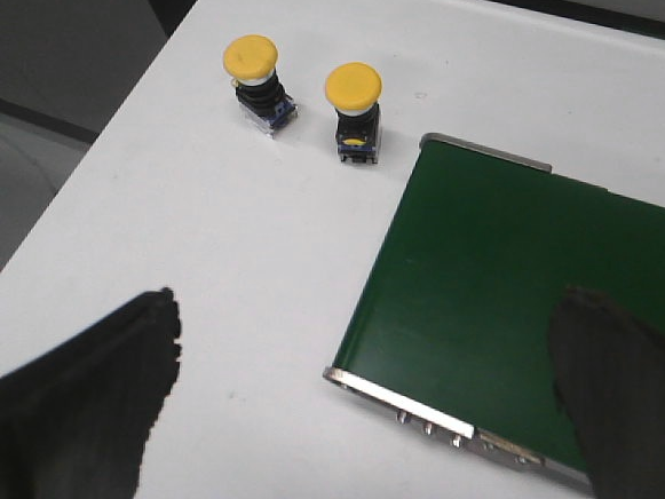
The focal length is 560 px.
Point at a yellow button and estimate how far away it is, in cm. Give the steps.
Position in the image: (355, 81)
Opposite edges: (325, 86), (380, 86)
Size in the image = 380 - 325 = 55 px
Physical size ≈ 3.6 cm
Depth = focal length · physical size / size in the image = 560 · 3.6 / 55 = 36.7 cm
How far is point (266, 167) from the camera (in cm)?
43.2
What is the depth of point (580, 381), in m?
0.108
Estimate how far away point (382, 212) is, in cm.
40.7
